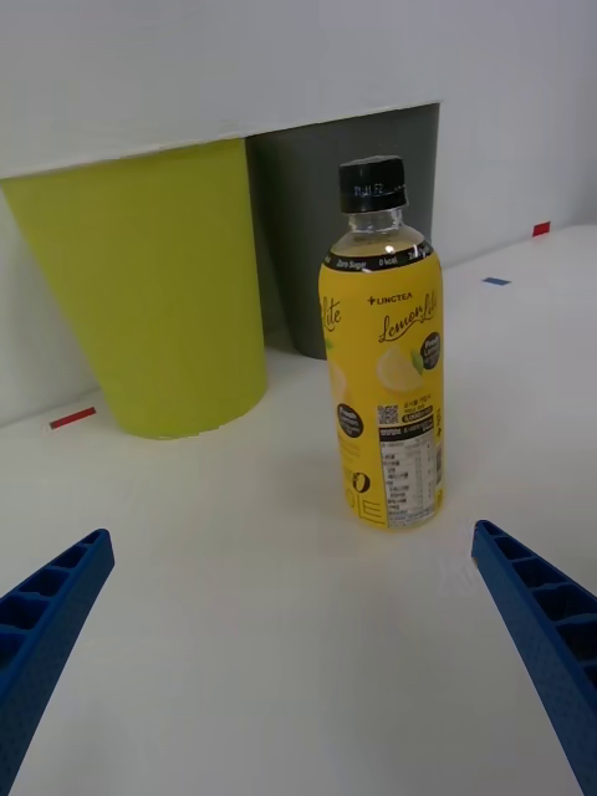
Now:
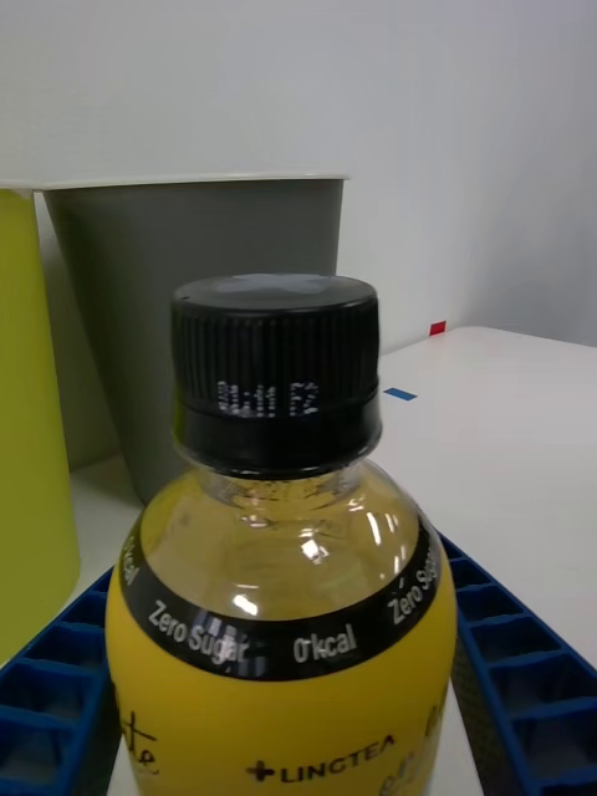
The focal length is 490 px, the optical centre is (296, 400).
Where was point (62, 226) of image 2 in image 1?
[255, 159]
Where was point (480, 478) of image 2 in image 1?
[552, 330]
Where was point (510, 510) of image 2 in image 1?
[571, 347]
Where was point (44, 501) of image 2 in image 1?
[254, 328]
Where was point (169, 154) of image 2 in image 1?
[309, 98]
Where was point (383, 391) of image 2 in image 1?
[481, 279]
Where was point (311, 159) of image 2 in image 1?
[419, 85]
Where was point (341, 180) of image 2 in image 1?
[438, 104]
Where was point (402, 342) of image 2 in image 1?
[505, 242]
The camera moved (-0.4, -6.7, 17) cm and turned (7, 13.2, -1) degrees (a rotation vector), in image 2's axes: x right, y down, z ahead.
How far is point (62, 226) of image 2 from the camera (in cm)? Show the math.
Same point in image 1: (255, 159)
Lens distortion: small
With the camera's turn undone = (255, 159) rotated by (-7, -13.2, 1) degrees = (146, 219)
Parallax in x = 146 - 62 = 84 px
Pixels from centre = 146 - 296 = -150 px
Depth = (focal length × move right - pixels from centre × move ahead) / parallax = (490 × (-0.4) - (-150) × 17) / 84 = (-196 - (-2550)) / 84 = 2354 / 84 = 28.0 cm
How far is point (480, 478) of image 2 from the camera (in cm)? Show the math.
Same point in image 1: (552, 330)
Lens distortion: small
With the camera's turn undone = (552, 330) rotated by (-7, -13.2, 1) degrees = (421, 397)
Parallax in y = 397 - 478 = -81 px
Pixels from centre = 397 - 400 = -3 px
Depth = (focal length × move down - pixels from centre × move ahead) / parallax = (490 × (-6.7) - (-3) × 17) / (-81) = (-3283 - (-51)) / (-81) = -3232 / (-81) = 39.9 cm
